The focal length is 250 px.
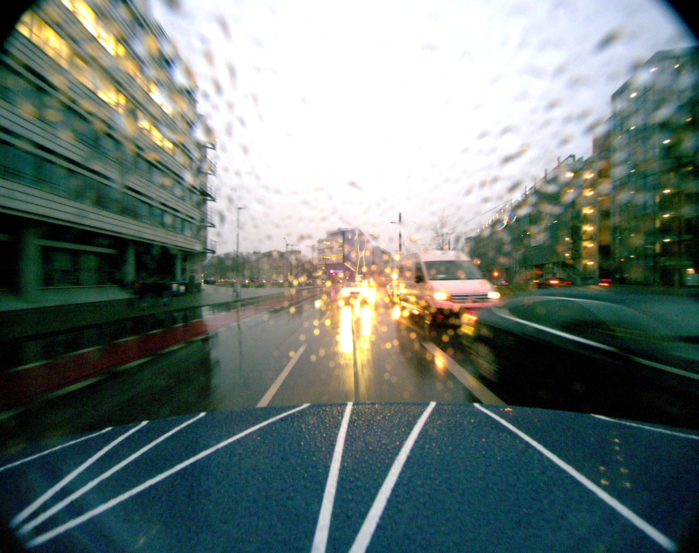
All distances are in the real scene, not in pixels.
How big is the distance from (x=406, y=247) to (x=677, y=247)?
35625 millimetres

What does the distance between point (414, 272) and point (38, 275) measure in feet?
57.4

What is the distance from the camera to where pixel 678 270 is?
29.8m

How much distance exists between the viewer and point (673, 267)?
98.4 feet

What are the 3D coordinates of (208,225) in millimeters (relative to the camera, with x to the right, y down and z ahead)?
(-17511, -6556, 30237)

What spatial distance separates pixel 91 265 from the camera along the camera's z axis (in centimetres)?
1555

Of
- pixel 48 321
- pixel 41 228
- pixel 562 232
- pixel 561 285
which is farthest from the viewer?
pixel 562 232

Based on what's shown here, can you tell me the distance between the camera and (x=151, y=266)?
89.1 ft

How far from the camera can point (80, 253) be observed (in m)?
14.7

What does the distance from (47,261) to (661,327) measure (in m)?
21.7

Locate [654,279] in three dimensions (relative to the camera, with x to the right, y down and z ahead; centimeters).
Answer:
(4028, 2, 3261)

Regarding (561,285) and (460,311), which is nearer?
(460,311)

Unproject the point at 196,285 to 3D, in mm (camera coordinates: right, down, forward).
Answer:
(-18497, 704, 29324)

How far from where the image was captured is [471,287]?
7.29 meters

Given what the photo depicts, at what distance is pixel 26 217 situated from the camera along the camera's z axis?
1093 centimetres

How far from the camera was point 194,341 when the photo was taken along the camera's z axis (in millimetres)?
6959

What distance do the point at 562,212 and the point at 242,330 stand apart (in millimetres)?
62196

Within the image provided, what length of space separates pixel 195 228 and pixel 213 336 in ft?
75.5

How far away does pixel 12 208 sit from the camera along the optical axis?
10.3 meters

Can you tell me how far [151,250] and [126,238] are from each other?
7646 millimetres

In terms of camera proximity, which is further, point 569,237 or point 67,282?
point 569,237

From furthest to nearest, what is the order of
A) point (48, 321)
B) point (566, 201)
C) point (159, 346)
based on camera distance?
1. point (566, 201)
2. point (48, 321)
3. point (159, 346)

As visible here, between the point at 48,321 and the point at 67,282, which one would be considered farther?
the point at 67,282
